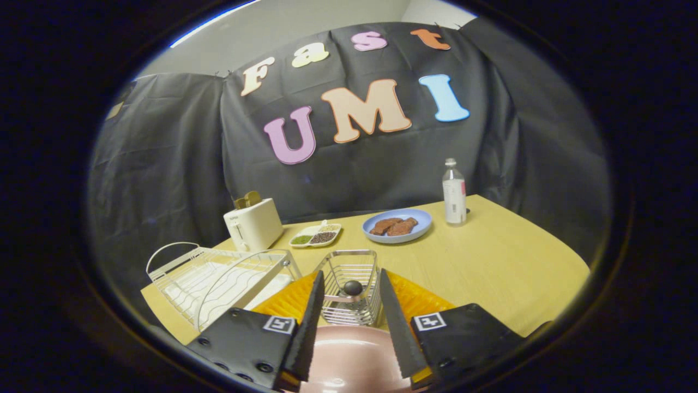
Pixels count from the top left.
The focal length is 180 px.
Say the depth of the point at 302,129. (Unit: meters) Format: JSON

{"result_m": 0.771}

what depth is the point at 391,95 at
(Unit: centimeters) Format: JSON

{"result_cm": 64.4}

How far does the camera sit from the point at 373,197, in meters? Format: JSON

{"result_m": 0.807}

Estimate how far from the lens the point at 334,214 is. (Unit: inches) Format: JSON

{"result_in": 34.3}

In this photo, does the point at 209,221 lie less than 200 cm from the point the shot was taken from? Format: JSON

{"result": true}

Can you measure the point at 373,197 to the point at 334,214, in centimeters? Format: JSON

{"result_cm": 21.7}

